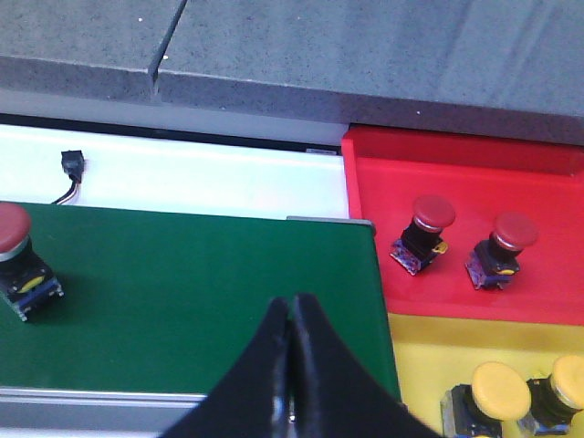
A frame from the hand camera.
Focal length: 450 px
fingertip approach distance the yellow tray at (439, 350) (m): 0.22
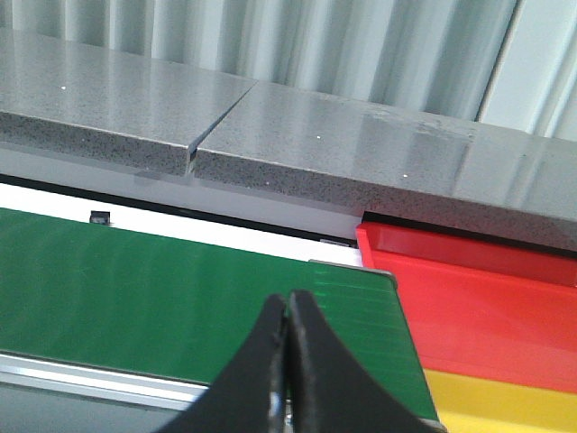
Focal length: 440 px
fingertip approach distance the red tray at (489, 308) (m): 0.32
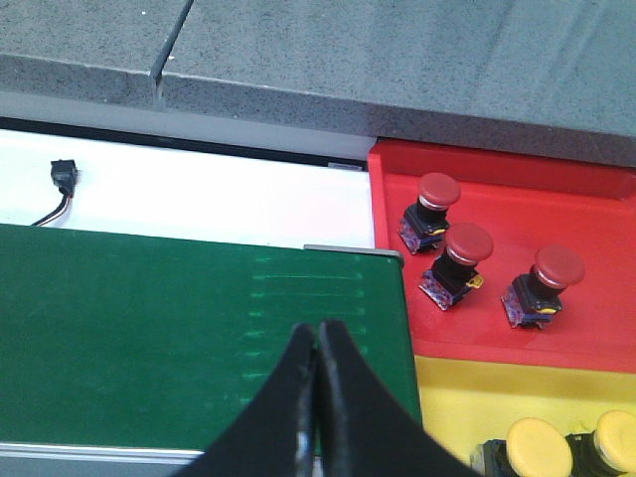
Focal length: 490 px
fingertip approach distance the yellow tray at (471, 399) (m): 0.21
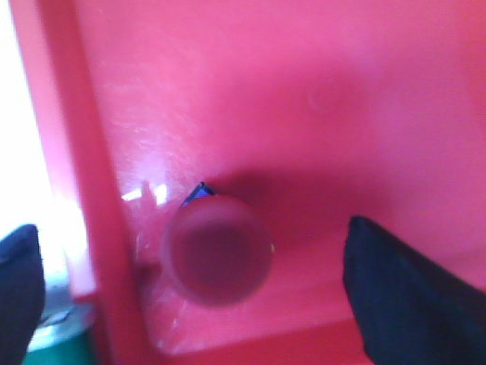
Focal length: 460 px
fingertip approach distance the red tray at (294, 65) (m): 0.13
